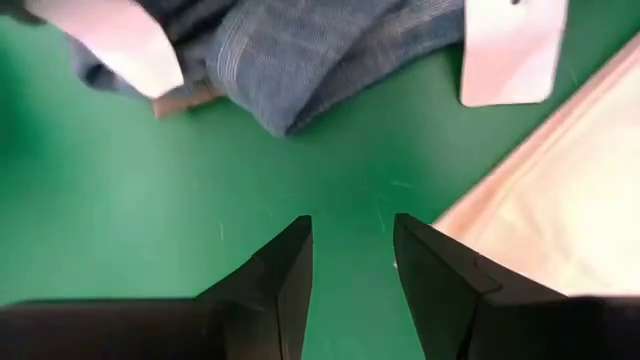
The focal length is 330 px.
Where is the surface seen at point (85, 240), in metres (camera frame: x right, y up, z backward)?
(-0.149, -0.038, -0.205)

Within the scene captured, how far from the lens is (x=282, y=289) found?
2.42 inches

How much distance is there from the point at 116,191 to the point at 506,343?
0.212 m

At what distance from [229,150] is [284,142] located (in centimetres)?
3.2

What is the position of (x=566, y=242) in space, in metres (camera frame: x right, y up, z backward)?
(0.105, -0.026, -0.135)

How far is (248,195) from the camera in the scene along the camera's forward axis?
0.176m

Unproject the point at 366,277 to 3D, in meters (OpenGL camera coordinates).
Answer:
(0.024, -0.049, -0.164)

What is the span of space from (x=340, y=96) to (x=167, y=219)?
12.2 cm

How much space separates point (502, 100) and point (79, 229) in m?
0.252

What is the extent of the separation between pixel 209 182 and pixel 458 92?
136mm

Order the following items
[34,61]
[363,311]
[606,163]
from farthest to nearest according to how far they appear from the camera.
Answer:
[34,61] → [363,311] → [606,163]

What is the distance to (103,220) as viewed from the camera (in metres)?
0.200

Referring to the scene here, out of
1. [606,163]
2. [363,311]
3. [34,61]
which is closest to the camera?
[606,163]

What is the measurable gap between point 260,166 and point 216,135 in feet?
0.101

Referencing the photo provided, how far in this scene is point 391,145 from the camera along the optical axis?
0.157 metres

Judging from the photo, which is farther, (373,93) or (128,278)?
(128,278)

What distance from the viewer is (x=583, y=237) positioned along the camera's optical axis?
13.3 cm

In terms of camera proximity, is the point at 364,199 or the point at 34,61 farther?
the point at 34,61

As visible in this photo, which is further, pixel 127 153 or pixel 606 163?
pixel 127 153

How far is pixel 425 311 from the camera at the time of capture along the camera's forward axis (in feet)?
0.265

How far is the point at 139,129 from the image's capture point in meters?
0.190

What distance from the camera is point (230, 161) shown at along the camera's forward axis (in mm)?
178

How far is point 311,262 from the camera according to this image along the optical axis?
0.099 metres
